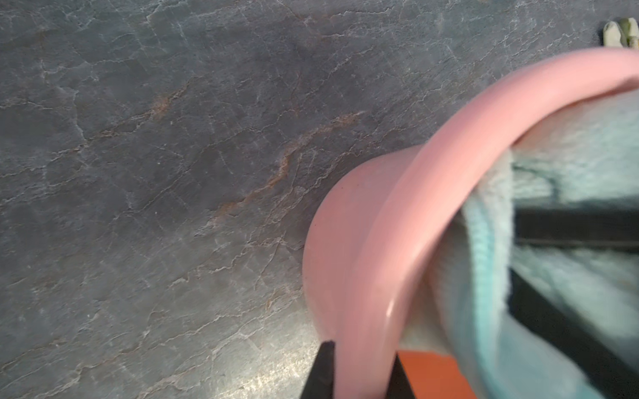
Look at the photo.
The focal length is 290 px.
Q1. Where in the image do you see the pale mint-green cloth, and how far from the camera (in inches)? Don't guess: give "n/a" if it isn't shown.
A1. (599, 156), 2.3 inches

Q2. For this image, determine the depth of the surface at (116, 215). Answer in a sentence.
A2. The depth is 9.9 inches.

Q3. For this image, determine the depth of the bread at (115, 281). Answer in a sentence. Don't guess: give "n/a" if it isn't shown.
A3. n/a

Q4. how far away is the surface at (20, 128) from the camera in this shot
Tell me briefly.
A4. Depth: 9.7 inches.

